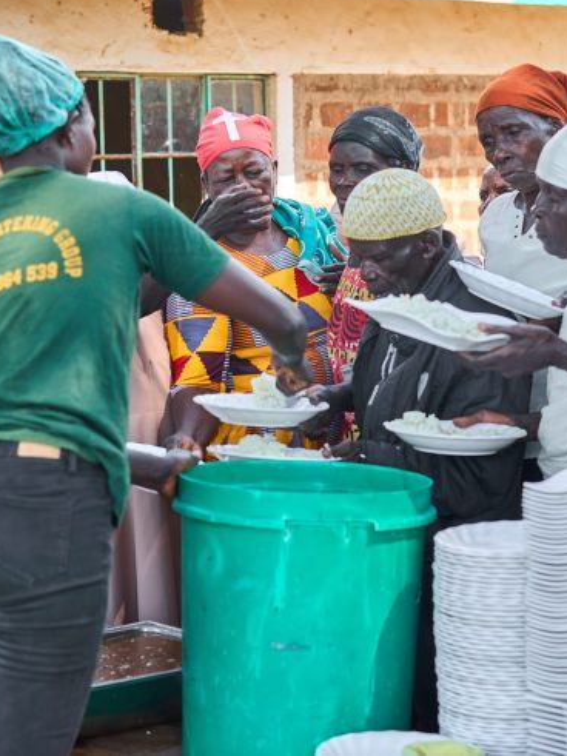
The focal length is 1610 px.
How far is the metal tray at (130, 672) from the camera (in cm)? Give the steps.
Edges: (130, 624), (130, 729)
True span ≈ 28.3 cm
Span in pixels = 729 − 624 = 105 px
Depth = focal length × true span ÷ span in pixels = 1610 × 28.3 ÷ 105 = 433.9 cm
